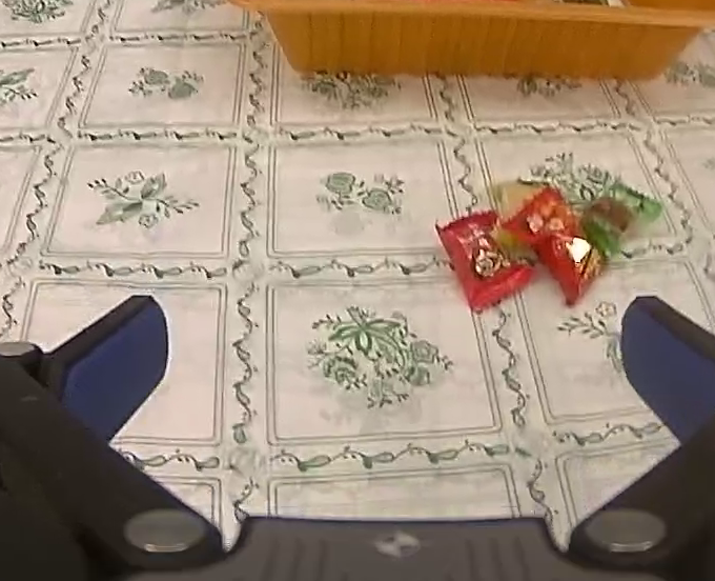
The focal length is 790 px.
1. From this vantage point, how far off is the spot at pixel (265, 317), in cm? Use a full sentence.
The depth of the spot at pixel (265, 317) is 31.1 centimetres.
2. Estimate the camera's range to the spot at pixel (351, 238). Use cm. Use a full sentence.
Relative to the camera, the spot at pixel (351, 238) sits at a depth of 33.9 centimetres.
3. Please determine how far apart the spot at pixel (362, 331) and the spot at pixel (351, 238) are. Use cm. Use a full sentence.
The straight-line distance between the spot at pixel (362, 331) and the spot at pixel (351, 238) is 4.9 centimetres.
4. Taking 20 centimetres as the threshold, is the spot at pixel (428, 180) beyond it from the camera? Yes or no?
yes
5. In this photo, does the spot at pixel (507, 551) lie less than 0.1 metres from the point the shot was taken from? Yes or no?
yes
